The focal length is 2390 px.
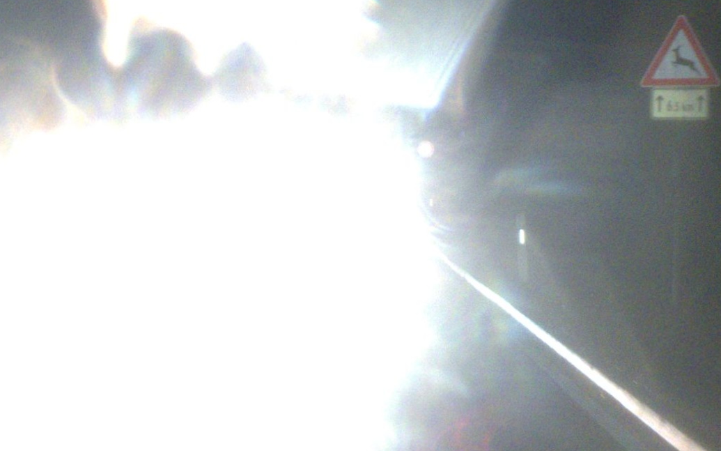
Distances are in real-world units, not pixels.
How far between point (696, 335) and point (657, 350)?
1.57 metres

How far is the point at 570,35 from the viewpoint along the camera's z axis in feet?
80.2

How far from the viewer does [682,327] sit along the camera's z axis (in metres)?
23.8

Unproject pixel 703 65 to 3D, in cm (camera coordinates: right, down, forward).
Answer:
(348, -161, 2424)

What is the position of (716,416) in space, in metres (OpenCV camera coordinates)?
(2.18, 1.16, 14.60)

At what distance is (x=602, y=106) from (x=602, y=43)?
0.64m

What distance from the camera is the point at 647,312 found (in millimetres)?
25063

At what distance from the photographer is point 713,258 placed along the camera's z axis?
957 inches

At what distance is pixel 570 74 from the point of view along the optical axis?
24408 mm

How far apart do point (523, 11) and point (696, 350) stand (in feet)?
16.6

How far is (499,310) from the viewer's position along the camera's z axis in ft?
93.8

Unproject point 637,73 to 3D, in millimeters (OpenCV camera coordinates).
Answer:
(2825, -1543, 24377)

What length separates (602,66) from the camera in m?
24.4

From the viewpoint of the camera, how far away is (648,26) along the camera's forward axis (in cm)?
2442

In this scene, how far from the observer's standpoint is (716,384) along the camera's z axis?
56.3ft

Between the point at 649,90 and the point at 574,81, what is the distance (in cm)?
78

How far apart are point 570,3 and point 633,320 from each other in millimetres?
3296
